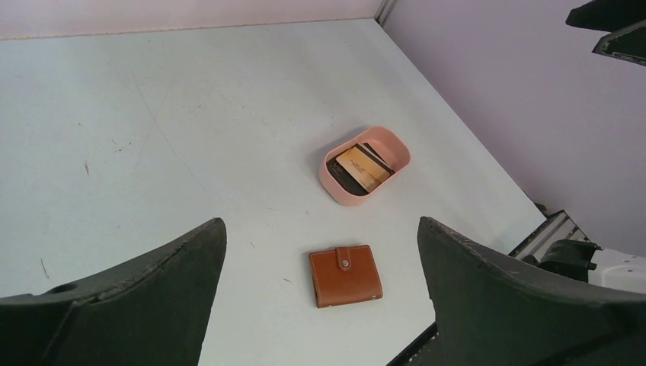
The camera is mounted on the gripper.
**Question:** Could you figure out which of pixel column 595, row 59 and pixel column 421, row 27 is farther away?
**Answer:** pixel column 421, row 27

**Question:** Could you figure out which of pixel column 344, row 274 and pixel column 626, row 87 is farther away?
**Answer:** pixel column 626, row 87

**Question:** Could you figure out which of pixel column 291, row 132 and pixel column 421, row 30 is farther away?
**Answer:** pixel column 421, row 30

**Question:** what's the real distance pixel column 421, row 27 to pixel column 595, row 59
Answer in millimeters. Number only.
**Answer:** 420

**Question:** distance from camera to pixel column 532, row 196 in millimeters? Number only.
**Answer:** 824

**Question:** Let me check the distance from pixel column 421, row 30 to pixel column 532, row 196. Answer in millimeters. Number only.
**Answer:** 533

